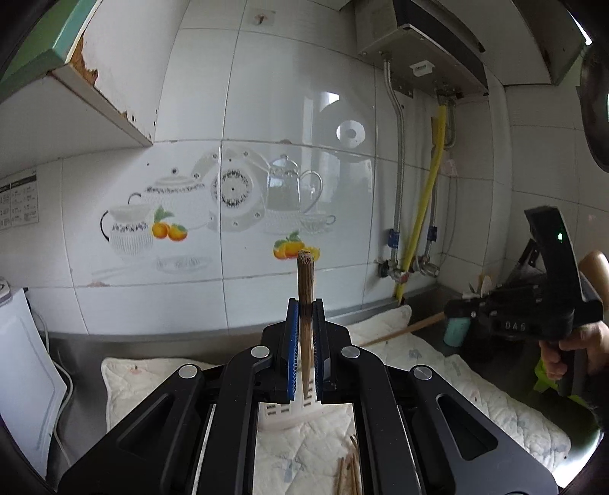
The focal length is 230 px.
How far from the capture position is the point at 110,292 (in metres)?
0.320

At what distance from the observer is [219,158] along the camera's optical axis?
14.32 inches

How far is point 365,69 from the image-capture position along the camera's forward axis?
0.431 meters

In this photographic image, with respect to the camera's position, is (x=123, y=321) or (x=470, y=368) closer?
(x=123, y=321)

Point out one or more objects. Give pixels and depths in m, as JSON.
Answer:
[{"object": "wooden chopstick", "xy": [305, 277], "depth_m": 0.112}]

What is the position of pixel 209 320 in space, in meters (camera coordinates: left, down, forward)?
(0.194, 0.146, 0.420)

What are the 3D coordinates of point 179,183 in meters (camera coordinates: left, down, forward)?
(0.215, -0.106, 0.344)

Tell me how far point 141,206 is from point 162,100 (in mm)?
191

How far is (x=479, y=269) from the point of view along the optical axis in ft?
1.821

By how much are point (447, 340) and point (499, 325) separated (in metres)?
0.528

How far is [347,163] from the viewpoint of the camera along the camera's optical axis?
1.538 ft

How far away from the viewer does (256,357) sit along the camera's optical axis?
0.245ft

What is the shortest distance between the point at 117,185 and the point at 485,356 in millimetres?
922

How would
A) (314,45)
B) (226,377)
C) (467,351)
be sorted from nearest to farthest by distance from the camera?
(226,377) → (314,45) → (467,351)

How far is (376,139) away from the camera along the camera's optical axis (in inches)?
19.08

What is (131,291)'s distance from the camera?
0.340 m

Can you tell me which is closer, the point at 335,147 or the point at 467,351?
the point at 335,147

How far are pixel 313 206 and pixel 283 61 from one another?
311mm
